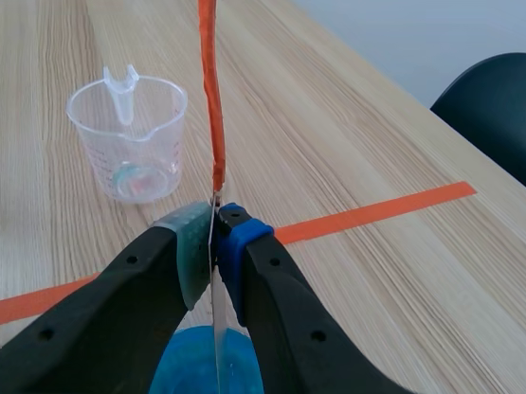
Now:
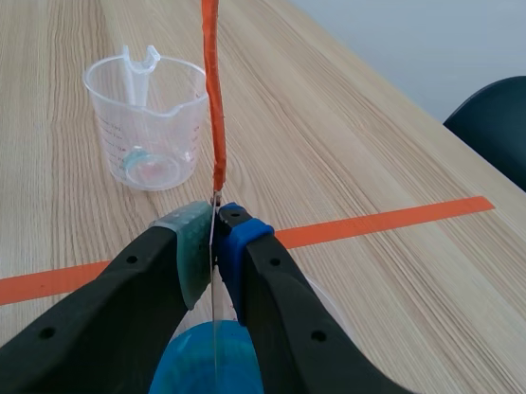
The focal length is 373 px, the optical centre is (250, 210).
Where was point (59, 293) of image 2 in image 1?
hidden
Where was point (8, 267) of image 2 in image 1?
[15, 287]
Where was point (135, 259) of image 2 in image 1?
on the gripper
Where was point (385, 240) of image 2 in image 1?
[364, 234]
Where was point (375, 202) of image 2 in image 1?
[356, 196]
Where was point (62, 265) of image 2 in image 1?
[62, 281]
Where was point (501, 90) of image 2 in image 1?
[487, 69]
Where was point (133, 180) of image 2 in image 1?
[124, 195]
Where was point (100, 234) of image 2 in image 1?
[96, 249]
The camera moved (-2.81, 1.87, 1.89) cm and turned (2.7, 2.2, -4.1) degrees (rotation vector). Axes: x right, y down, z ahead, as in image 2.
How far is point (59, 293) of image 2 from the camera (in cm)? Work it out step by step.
Same point in image 1: hidden, so can't triangulate
Depth by eye ≈ 23.5 cm
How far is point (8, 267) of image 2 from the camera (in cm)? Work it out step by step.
Same point in image 1: (15, 287)
Lens distortion: small
Without the rotation = (15, 287) rotated by (-2.7, -2.2, 4.1) degrees = (-14, 290)
Disparity in y = 290 - 267 = 23 px
Pixels from centre = 290 - 210 = 80 px
Depth = (focal length · move down - pixels from centre · move ahead) / disparity = (373 · 1.87 - 80 · 1.89) / 23 = (697.51 - 151.2) / 23 = 546.31 / 23 = 23.8 cm
